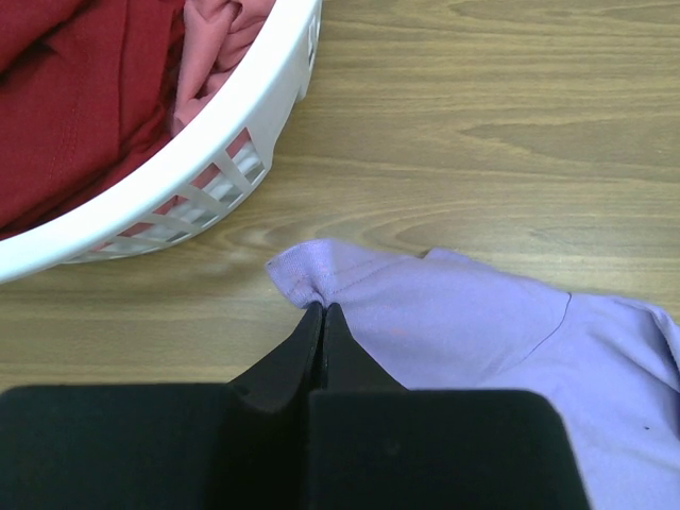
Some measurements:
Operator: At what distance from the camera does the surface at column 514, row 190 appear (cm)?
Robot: It's 29.5 centimetres away.
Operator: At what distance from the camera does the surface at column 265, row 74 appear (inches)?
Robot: About 5.3 inches.
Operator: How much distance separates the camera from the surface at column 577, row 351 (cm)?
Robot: 28.3 centimetres.
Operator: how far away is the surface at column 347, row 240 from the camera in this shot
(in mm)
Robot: Roughly 292 millimetres from the viewpoint.
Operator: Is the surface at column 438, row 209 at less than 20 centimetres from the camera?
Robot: nope
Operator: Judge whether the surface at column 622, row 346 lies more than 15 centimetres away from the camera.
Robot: yep
